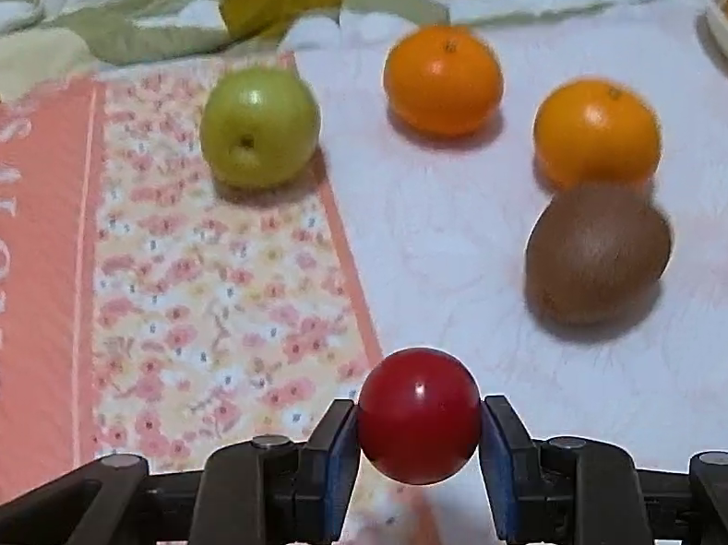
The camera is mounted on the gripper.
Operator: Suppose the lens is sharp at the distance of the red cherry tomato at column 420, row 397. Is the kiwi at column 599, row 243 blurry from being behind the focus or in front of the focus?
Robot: behind the focus
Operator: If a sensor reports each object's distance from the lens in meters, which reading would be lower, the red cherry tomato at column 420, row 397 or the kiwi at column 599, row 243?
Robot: the red cherry tomato
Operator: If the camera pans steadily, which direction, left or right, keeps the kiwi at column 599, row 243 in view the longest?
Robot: right
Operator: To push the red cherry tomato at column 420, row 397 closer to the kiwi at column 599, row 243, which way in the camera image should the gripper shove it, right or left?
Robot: right
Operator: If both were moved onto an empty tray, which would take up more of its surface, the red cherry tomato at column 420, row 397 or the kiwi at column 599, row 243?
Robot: the kiwi
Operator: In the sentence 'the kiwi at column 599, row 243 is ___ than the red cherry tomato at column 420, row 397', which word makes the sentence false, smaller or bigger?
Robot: smaller
